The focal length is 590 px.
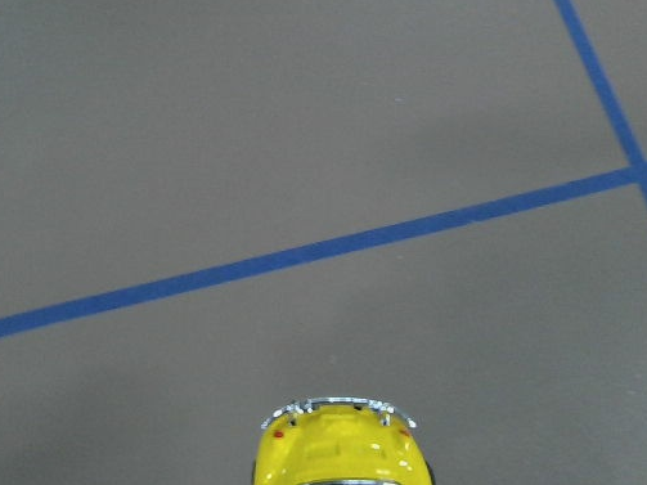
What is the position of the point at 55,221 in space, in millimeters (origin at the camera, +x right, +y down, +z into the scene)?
(-147, -11, 319)

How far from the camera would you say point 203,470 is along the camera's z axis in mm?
284

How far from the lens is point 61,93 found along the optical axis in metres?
0.344

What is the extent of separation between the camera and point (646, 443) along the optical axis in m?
0.303

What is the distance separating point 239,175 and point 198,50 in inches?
3.40

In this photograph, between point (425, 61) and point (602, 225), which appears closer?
point (602, 225)

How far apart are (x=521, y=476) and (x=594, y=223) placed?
0.144 m

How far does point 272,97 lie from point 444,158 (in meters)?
0.107

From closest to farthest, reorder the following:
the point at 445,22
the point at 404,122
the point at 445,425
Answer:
the point at 445,425
the point at 404,122
the point at 445,22

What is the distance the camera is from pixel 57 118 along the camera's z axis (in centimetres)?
33.9

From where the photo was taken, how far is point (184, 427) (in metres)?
0.290

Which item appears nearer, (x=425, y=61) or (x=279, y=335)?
(x=279, y=335)

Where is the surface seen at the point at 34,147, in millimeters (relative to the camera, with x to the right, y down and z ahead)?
(-165, -54, 332)

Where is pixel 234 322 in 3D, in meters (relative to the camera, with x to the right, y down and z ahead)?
(-0.047, 0.042, 0.308)

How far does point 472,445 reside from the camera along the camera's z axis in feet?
0.974

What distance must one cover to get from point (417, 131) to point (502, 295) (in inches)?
4.13

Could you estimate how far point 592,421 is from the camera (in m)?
0.304

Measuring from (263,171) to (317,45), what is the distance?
0.090 metres

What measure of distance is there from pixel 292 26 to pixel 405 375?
0.219 meters

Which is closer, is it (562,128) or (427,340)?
(427,340)

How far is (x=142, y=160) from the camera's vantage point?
13.14 inches

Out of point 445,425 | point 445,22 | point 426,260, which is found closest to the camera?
point 445,425

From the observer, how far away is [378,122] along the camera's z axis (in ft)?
1.149
